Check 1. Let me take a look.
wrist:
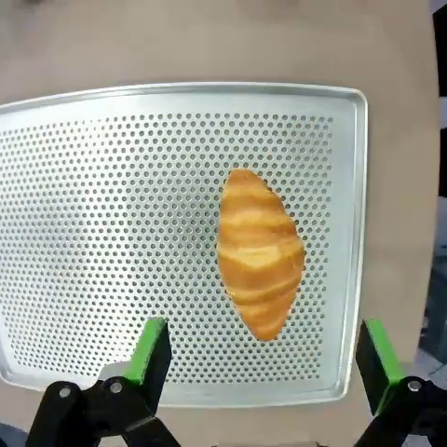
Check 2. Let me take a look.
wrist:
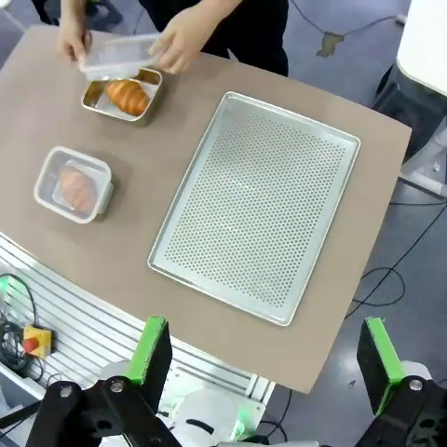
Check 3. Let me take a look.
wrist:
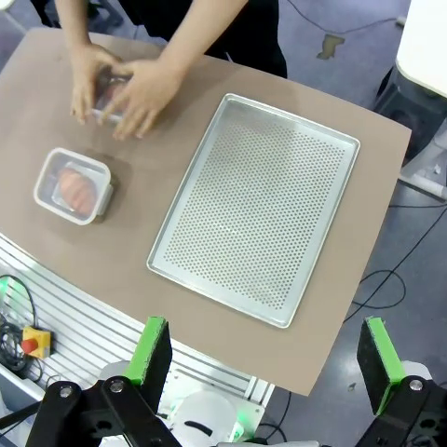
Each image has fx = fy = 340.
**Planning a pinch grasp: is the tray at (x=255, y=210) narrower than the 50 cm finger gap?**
yes

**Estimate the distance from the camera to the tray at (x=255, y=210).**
66.1 cm

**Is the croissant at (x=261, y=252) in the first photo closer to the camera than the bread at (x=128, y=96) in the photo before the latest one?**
yes

